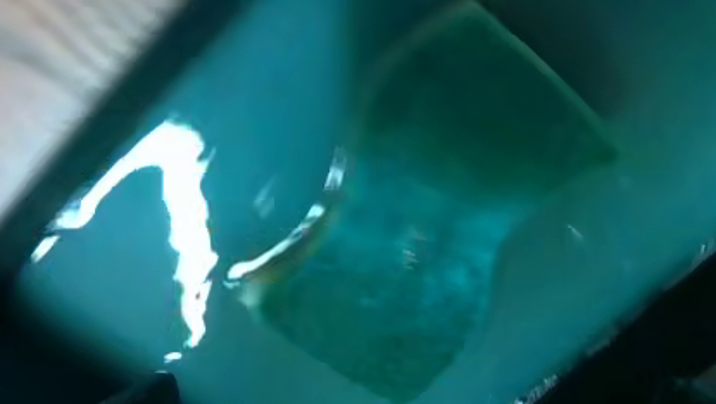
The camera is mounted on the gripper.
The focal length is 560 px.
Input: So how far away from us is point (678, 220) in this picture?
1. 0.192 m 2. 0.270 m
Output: 1. 0.192 m
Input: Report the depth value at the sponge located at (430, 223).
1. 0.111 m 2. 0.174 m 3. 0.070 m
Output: 2. 0.174 m
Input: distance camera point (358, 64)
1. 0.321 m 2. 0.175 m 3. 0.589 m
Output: 2. 0.175 m
